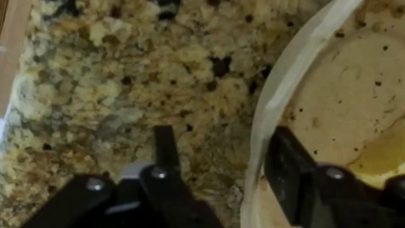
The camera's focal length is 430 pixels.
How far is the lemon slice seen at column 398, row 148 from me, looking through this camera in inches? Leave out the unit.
10.5
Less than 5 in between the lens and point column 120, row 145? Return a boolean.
false
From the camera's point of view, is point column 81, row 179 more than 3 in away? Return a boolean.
true
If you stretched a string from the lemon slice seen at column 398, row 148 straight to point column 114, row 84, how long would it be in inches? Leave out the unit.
6.8
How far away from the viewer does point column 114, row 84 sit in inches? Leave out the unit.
7.5
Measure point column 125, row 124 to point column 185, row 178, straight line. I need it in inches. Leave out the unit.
1.9
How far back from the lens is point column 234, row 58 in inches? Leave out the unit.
8.4
